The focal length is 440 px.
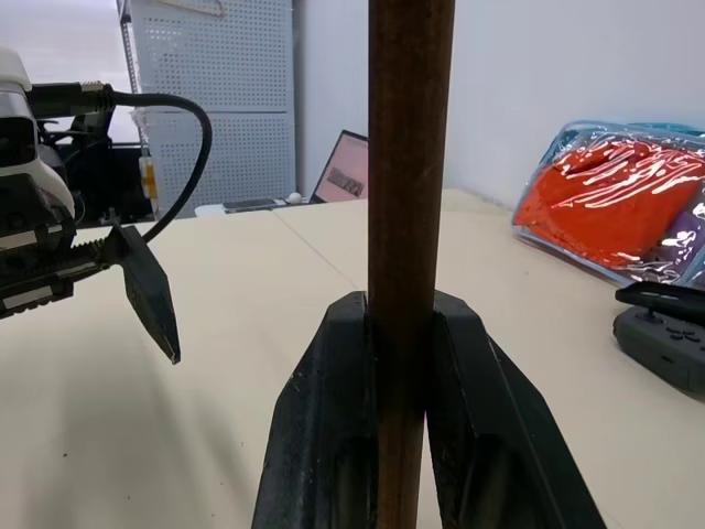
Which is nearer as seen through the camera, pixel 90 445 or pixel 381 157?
pixel 381 157

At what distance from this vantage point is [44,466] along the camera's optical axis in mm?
244

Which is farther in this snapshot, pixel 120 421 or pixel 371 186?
pixel 120 421

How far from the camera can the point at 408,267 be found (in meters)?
0.074

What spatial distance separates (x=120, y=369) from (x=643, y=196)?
1.836ft

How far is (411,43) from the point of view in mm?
64

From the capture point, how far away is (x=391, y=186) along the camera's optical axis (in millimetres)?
70

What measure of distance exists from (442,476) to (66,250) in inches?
7.42

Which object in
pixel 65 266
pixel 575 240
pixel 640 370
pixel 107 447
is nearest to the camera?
pixel 65 266

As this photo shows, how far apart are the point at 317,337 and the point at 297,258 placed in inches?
17.92

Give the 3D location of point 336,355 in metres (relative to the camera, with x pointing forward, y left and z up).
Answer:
(0.070, 0.002, -0.015)

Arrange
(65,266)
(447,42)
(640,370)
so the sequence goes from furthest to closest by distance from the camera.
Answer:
(640,370) > (65,266) > (447,42)

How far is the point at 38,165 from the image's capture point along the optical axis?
164mm

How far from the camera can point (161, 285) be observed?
192 millimetres

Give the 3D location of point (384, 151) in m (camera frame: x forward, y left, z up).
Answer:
(0.070, -0.006, 0.018)

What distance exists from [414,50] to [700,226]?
52.3 centimetres

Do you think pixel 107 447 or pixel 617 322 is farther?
pixel 617 322

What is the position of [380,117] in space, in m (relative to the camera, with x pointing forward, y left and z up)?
(0.069, -0.005, 0.023)

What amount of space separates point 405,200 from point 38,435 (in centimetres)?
30.0

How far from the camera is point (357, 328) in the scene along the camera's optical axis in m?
0.076

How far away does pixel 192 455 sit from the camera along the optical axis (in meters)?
0.255

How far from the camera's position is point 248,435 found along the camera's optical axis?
0.887 feet

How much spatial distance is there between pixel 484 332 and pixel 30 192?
0.173 metres
